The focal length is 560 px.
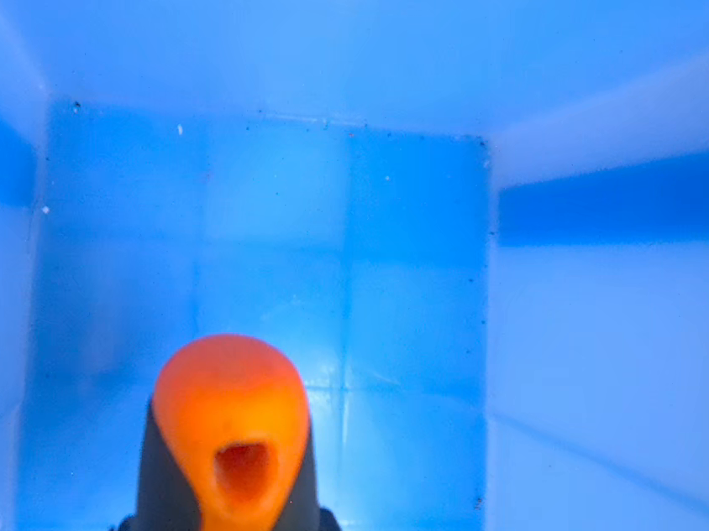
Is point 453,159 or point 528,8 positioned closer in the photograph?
point 528,8

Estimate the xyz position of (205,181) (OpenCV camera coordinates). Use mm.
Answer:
(-39, -21, 142)

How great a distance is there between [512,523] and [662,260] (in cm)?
8.1

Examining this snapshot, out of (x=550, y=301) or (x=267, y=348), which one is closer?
(x=267, y=348)

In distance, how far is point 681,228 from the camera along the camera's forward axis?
11.6cm

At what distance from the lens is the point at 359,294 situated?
15.8 centimetres

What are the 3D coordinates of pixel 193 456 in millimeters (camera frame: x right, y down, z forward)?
(-19, 21, 64)

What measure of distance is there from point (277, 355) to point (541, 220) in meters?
0.10

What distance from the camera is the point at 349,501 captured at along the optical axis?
159 millimetres

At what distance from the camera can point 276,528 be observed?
6.8 cm

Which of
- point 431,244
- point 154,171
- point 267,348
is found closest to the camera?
point 267,348

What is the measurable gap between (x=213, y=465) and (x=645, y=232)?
9.5cm

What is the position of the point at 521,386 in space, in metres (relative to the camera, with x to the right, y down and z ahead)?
(0.040, 0.029, 0.162)

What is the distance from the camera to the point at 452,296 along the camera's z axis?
167mm

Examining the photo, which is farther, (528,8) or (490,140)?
(490,140)

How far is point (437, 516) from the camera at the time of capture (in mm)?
168

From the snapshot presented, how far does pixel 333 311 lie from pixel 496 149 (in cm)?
6.3

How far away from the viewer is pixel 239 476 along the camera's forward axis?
0.221 ft

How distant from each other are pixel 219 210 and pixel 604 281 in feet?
0.29

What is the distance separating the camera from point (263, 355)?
0.232 ft

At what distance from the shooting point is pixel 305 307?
15.3 cm

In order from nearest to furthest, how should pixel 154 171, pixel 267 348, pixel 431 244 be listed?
1. pixel 267 348
2. pixel 154 171
3. pixel 431 244

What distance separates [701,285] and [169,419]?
9.5cm
